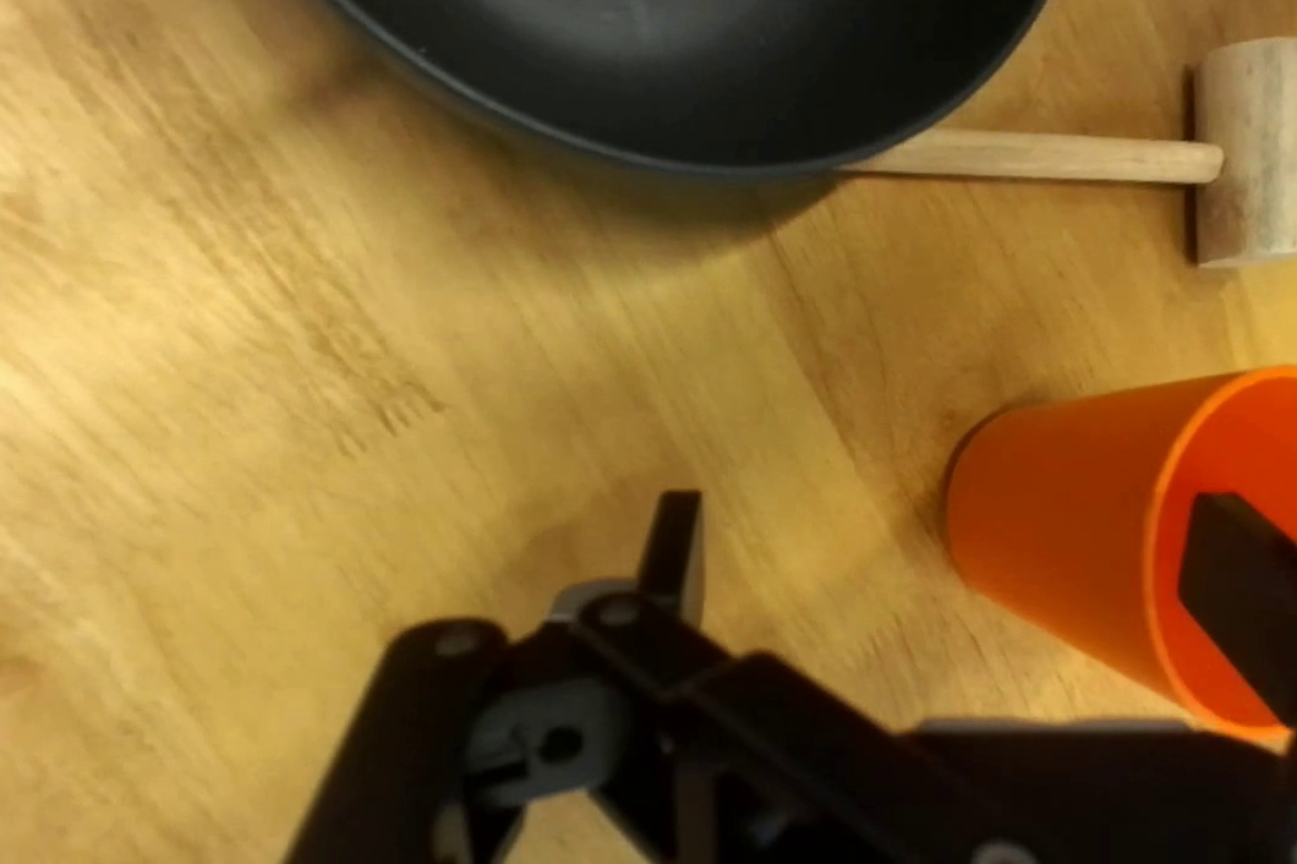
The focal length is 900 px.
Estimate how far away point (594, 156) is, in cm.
14.1
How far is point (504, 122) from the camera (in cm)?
13.5
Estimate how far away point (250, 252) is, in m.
0.18
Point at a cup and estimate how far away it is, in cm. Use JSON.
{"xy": [1078, 474], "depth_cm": 19.7}
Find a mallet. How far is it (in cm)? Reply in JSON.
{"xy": [1242, 158], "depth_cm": 26.3}
